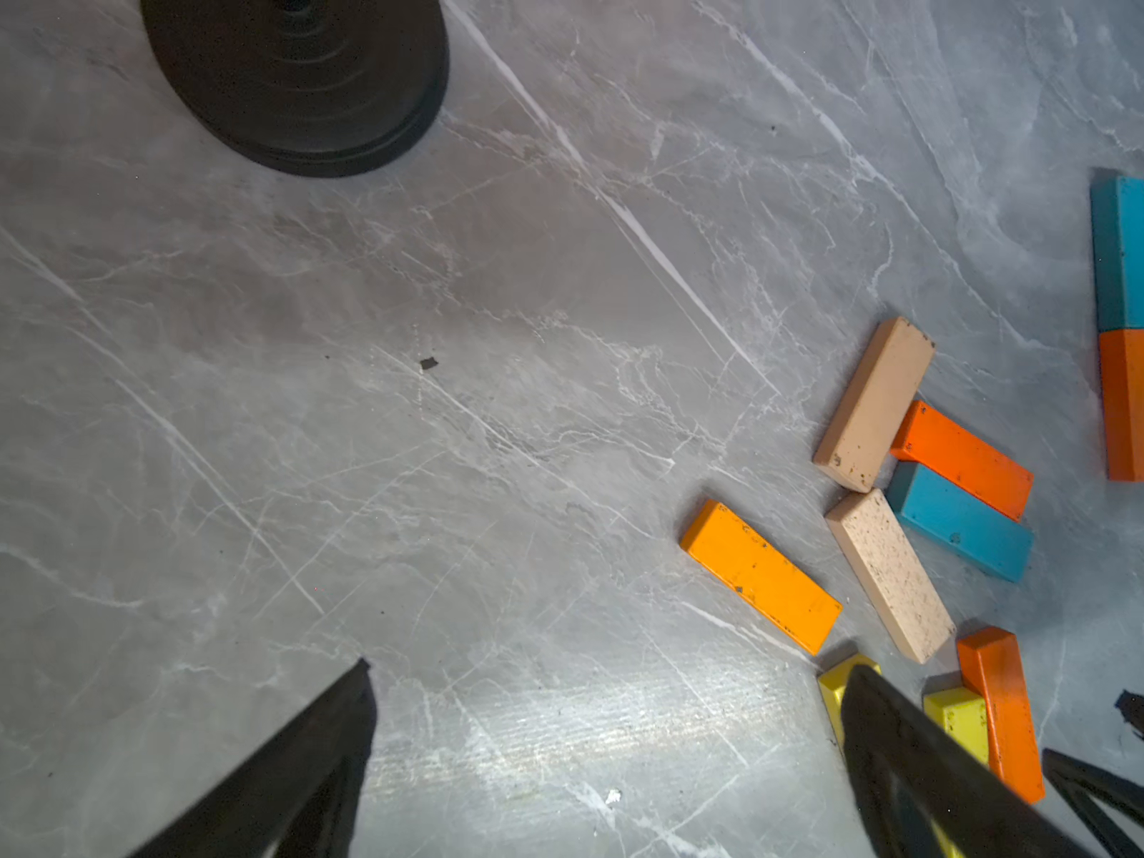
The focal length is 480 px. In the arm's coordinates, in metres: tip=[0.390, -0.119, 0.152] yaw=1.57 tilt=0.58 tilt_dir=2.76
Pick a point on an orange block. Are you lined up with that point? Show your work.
Orange block: at (1133, 405)
Where the gripper would land: (545, 558)
Gap right in the picture ≈ 0.361 m
Gap up in the picture ≈ 0.073 m
Picture right, in the arm's axes = (cos(yaw), sin(yaw)) = (cos(1.57), sin(1.57)) = (0.001, 1.000)
Picture up, in the arm's axes = (-sin(yaw), cos(yaw)) = (-1.000, 0.001)
Move = gap right × picture right + gap up × picture up = 0.361 × (0.001, 1.000) + 0.073 × (-1.000, 0.001) = (-0.073, 0.361) m
Target = tip + move = (0.390, -0.119) + (-0.073, 0.361) = (0.317, 0.242) m
Distance to move = √((-0.073)² + 0.361²) = 0.368 m
Lined up (within 0.02 m)? 0.368 ≥ 0.02, so no
